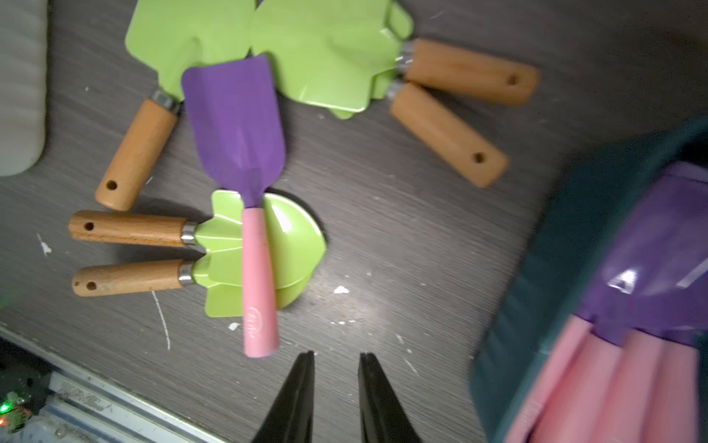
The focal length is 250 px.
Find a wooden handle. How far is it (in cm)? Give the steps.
Position in the image: (448, 136)
Edge pixels: (396, 95), (499, 177)
Span in pixels = √((499 - 396)² + (177 - 95)²) = 132 px
Real span ≈ 7.8 cm
Depth = focal length · real span / span in pixels = 250 · 7.8 / 132 = 14.8 cm
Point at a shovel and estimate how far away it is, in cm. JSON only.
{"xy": [180, 34], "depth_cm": 18.0}
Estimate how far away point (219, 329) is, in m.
0.23
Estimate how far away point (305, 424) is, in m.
0.08
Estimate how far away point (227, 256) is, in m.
0.20
